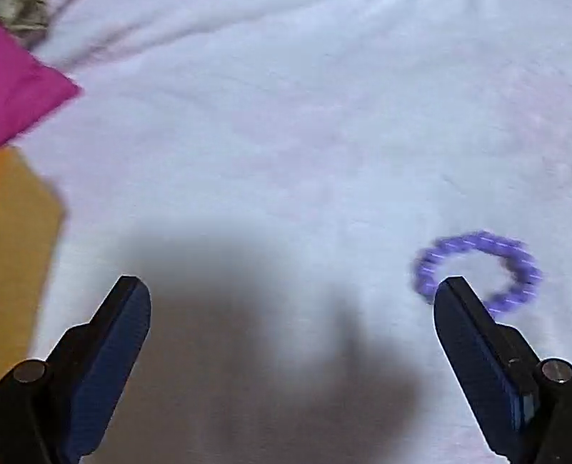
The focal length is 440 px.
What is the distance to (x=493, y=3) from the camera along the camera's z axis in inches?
14.40

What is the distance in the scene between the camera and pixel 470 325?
93 millimetres

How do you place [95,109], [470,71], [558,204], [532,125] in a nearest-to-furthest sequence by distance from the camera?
[558,204] → [532,125] → [470,71] → [95,109]

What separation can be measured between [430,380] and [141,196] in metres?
0.205

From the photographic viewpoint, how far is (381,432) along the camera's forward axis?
0.163 metres

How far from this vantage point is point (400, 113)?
0.280 meters

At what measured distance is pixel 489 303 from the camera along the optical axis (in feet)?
0.612

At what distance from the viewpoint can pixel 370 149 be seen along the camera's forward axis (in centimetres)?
26.4

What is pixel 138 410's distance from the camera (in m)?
0.185

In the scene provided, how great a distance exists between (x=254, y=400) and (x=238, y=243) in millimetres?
88

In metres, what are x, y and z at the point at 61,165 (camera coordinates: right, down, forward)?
(-0.182, -0.048, 0.318)

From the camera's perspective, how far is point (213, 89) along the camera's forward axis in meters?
0.347

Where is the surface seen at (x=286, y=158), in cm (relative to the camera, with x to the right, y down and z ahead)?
(0.0, -4.6, 27.3)

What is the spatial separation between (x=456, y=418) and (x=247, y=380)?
91 mm

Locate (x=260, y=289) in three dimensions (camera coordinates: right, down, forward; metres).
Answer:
(-0.013, 0.029, 0.217)

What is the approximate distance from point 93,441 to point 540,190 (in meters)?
0.239

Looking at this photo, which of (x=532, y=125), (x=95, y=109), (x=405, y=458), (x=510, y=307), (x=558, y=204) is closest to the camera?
(x=405, y=458)

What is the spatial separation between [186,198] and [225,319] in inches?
3.55

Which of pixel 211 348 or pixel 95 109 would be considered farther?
pixel 95 109

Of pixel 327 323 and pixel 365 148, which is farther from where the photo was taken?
pixel 365 148

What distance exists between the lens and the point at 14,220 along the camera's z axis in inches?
8.43

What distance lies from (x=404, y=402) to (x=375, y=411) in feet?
0.040
